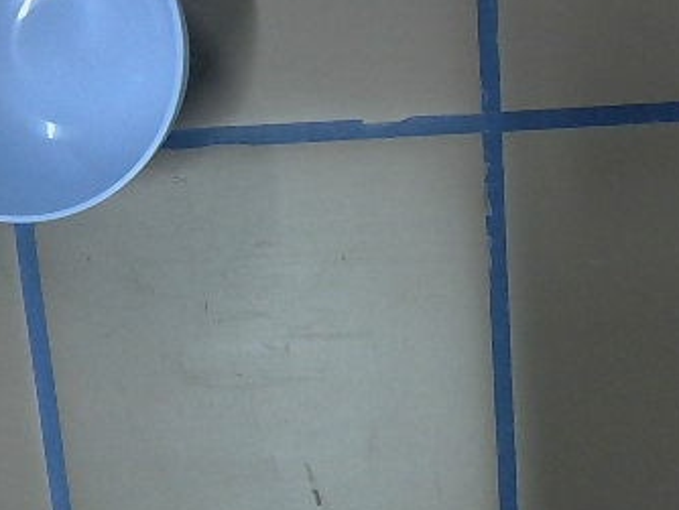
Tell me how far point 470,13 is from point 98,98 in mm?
185

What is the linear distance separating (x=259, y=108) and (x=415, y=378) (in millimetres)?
159

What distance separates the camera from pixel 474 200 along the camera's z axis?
1.548ft

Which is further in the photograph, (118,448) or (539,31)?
(118,448)

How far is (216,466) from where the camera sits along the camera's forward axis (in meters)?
0.513

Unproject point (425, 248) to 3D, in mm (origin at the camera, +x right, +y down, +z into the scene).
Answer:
(44, -3, 479)

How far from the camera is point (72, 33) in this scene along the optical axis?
473 mm

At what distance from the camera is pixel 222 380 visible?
19.85 inches

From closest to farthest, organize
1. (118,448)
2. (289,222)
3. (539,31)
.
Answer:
(539,31) < (289,222) < (118,448)

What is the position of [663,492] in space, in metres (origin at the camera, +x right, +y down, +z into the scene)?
(0.173, 0.127, 0.485)

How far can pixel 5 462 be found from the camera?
526 millimetres

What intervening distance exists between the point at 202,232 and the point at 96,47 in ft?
0.333

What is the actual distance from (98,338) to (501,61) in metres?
0.251

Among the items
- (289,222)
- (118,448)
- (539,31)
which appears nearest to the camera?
(539,31)

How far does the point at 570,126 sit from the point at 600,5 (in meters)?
0.060

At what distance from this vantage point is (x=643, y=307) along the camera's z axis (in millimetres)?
470

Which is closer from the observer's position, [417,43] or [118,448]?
[417,43]

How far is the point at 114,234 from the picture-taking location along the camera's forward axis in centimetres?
49.7

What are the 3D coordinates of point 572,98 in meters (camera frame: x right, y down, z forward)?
(0.115, -0.077, 0.458)

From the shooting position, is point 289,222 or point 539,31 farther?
point 289,222

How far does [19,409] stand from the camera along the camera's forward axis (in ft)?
1.706

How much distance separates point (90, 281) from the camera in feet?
1.651

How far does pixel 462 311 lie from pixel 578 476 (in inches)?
4.31
